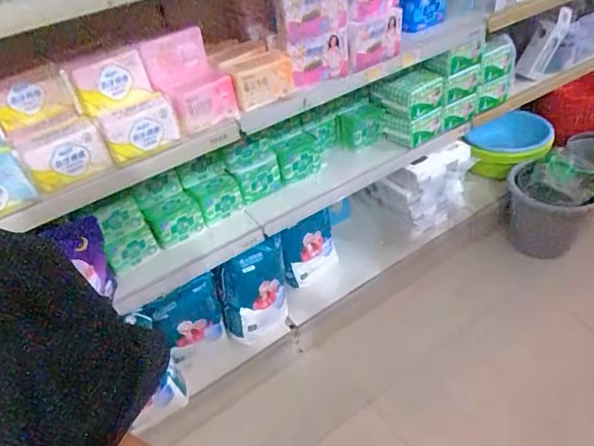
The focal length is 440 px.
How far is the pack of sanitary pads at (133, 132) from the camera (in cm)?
94.5
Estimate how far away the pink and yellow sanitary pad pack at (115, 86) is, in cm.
94.9
